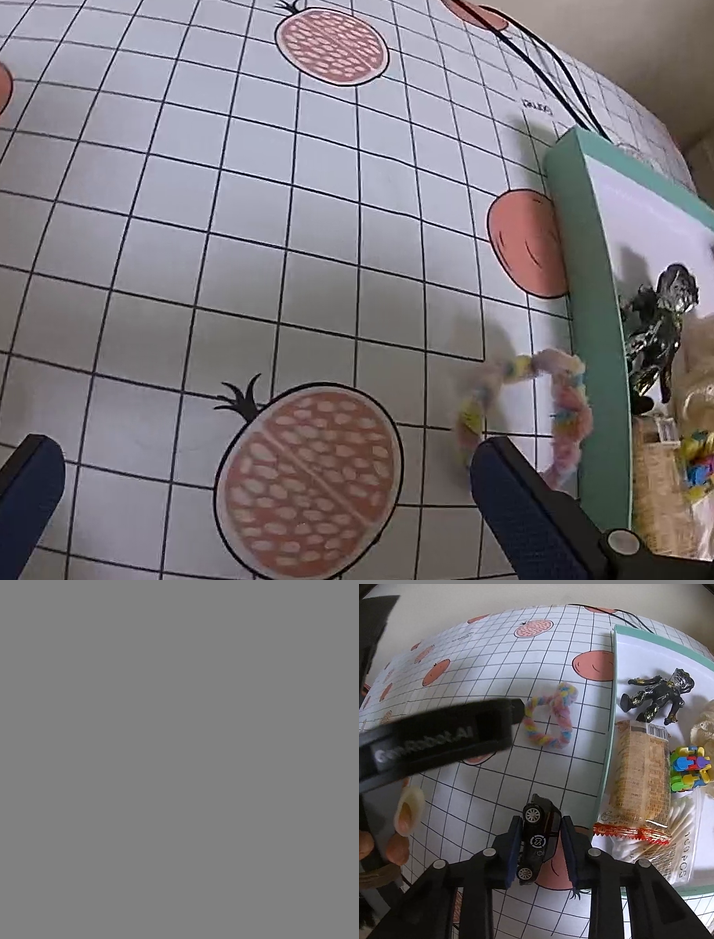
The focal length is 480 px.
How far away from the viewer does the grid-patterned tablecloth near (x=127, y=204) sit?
15.8 cm

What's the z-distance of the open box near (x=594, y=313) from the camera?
21.2 cm

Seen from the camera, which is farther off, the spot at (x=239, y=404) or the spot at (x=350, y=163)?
the spot at (x=350, y=163)

